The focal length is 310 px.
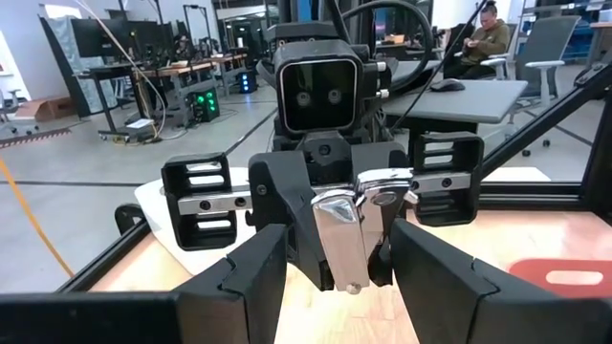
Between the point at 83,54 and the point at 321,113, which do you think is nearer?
the point at 321,113

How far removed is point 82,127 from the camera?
4.898 meters

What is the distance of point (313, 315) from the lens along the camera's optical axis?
1.127 feet

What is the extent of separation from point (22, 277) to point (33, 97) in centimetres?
449.1

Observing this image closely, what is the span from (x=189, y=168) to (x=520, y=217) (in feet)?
1.673

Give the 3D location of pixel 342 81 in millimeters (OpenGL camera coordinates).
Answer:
(19, 52, -173)

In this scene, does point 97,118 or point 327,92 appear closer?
point 327,92

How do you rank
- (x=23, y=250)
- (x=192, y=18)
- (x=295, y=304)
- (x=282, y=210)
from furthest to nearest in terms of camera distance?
(x=192, y=18)
(x=23, y=250)
(x=295, y=304)
(x=282, y=210)

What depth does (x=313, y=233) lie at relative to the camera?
0.130 meters

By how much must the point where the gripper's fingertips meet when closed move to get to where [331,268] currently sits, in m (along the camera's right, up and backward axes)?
(-0.001, -0.017, -0.012)

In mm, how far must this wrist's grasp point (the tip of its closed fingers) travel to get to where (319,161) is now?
76

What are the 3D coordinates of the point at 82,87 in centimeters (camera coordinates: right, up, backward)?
(-355.0, 138.0, -482.2)

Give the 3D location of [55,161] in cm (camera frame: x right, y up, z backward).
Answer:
(-294.4, 16.4, -357.3)

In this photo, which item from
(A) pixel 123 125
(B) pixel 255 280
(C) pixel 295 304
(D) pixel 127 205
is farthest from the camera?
(A) pixel 123 125

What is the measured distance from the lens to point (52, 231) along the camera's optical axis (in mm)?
2181

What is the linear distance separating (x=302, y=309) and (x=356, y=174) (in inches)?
10.06

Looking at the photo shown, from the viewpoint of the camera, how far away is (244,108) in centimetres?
510.5

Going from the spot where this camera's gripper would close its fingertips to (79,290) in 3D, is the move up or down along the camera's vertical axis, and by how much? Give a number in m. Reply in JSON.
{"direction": "down", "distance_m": 0.131}

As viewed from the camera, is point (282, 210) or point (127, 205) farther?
point (127, 205)

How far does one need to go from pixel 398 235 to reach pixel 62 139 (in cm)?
562.1

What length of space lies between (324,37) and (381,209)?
0.539ft

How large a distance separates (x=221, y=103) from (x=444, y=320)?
19.179 feet

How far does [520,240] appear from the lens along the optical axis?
0.433m

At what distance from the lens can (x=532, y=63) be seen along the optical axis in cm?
250.1

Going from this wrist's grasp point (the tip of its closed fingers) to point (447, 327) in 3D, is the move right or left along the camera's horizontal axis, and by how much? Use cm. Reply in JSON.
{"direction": "right", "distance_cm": 2.1}

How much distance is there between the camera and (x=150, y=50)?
4040 millimetres

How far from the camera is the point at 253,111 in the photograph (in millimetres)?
4977
